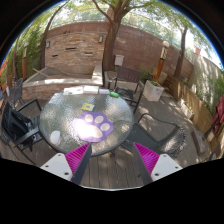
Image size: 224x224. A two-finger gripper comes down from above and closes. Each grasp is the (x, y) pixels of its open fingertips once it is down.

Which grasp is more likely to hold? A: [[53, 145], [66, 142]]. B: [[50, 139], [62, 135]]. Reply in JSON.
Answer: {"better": "B", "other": "slips"}

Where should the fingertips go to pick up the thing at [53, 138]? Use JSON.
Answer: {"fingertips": [[50, 139], [62, 135]]}

